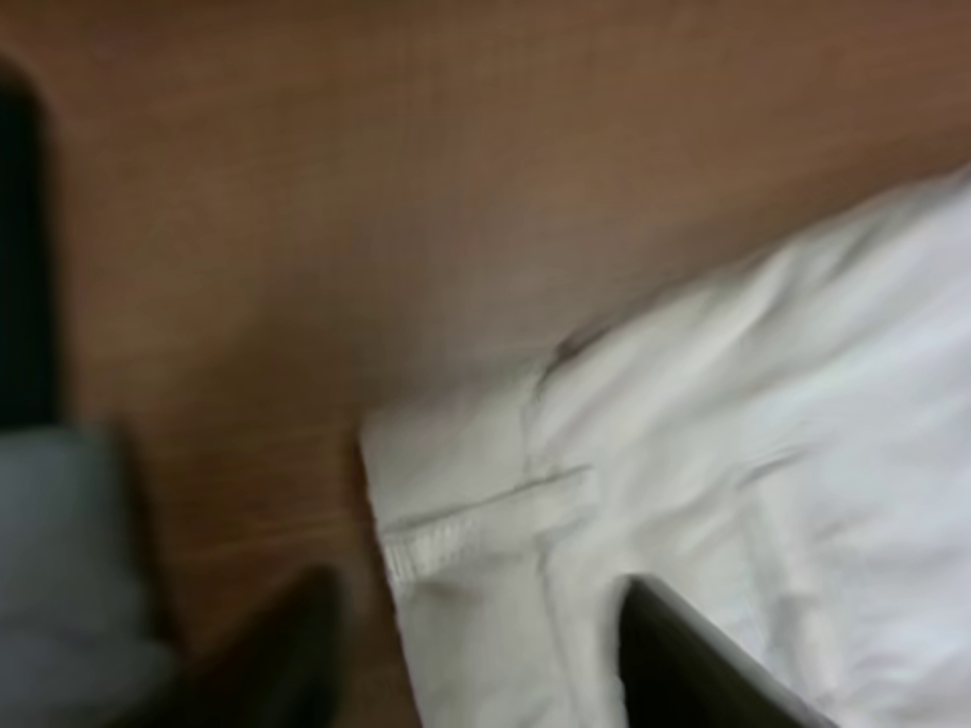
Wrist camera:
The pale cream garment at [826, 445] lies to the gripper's right.
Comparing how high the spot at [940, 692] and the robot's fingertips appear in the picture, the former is lower.
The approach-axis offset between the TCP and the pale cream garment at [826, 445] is 8.6 centimeters.
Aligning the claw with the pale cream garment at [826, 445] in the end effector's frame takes 9.7 centimeters right and 3.0 centimeters down.
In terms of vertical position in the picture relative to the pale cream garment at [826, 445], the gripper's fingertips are further down.
